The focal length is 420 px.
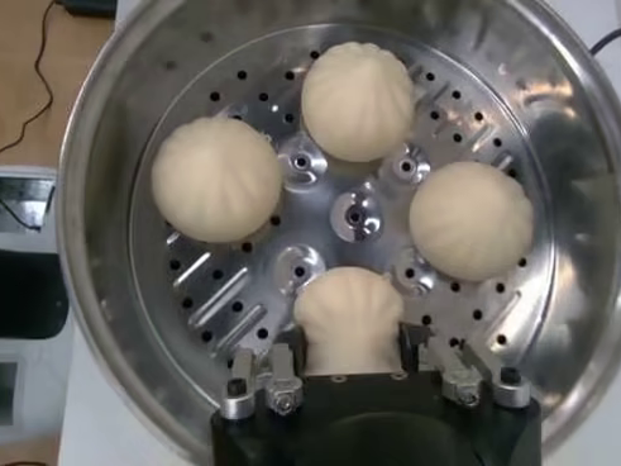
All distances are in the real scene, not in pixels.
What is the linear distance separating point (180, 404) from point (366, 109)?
0.607 feet

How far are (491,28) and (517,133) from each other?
0.072m

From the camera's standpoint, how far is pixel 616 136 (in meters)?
0.220

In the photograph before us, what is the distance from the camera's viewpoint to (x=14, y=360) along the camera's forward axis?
0.828 meters

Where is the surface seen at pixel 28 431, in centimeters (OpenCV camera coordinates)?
(-54.2, 38.1, 81.7)

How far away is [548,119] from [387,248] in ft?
0.431

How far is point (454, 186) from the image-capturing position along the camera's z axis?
0.234 m

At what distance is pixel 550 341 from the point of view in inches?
9.63

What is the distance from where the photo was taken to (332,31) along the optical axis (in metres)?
0.297

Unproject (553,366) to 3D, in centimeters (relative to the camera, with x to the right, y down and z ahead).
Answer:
(13.8, 7.6, 22.7)

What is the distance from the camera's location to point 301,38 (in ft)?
0.976

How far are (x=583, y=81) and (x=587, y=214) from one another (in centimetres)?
7.6

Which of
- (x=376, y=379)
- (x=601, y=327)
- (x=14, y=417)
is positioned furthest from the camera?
(x=14, y=417)

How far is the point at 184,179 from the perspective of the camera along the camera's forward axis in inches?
9.07

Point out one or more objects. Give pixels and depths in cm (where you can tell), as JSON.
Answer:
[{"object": "steamer", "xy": [95, 152], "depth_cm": 21.6}, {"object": "held baozi", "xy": [350, 319]}]

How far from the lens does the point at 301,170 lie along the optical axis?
280mm

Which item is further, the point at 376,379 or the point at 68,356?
the point at 68,356

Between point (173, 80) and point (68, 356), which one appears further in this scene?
point (68, 356)
